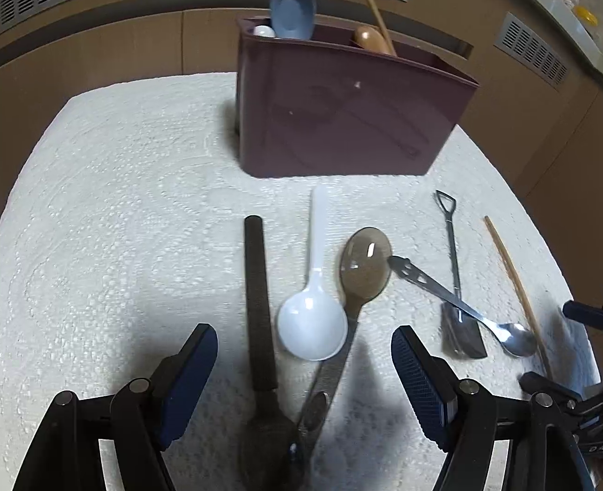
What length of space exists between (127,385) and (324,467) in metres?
0.098

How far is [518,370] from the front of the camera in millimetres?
150

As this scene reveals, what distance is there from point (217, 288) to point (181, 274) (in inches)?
0.91

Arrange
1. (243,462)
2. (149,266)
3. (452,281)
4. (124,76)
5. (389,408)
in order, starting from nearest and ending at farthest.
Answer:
(243,462)
(389,408)
(149,266)
(452,281)
(124,76)

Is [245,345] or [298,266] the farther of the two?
[298,266]

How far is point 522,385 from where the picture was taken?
0.141m

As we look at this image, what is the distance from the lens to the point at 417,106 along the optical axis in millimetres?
181

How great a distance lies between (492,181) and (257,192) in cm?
27.9

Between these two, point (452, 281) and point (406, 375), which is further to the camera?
point (452, 281)

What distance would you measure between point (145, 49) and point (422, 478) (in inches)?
19.24

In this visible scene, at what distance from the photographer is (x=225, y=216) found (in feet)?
0.593

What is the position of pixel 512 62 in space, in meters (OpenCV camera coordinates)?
(0.400, -0.350, 0.344)

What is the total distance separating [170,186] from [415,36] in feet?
1.333

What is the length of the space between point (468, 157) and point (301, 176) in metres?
0.233

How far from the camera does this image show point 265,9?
0.267 m

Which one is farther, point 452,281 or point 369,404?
point 452,281

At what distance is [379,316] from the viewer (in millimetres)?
160

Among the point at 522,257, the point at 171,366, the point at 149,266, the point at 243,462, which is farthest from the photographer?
the point at 522,257

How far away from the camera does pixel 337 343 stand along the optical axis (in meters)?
0.134

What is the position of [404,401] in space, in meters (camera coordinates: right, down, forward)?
(0.056, 0.084, 0.131)

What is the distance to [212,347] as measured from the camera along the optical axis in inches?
4.09

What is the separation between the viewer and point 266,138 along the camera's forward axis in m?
0.179

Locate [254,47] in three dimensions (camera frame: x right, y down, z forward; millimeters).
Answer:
(-26, -109, 128)
